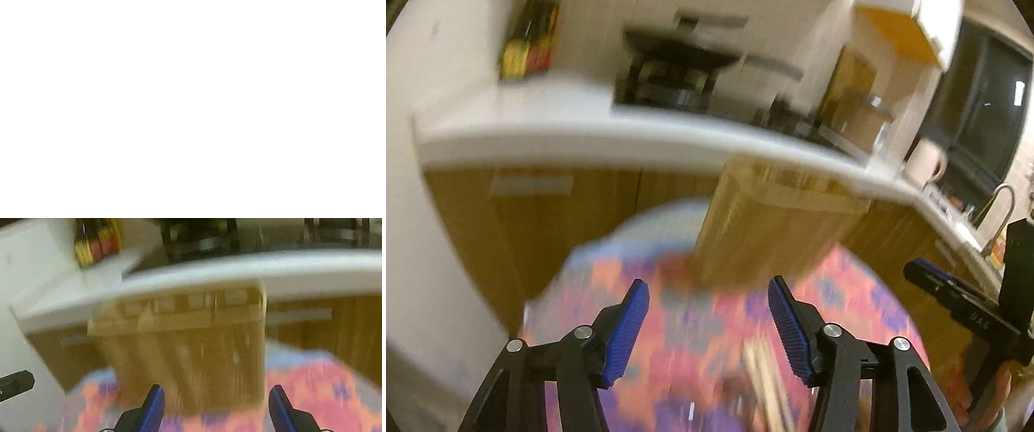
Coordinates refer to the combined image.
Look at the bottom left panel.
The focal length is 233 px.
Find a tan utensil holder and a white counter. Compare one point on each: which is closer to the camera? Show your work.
Tan utensil holder: at (189, 351), depth: about 22.1 cm
White counter: at (257, 272), depth: about 36.6 cm
Comparison: 22.1 < 36.6
Answer: tan utensil holder
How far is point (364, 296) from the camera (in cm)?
37.5
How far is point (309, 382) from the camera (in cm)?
29.9
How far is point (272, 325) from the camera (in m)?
0.426
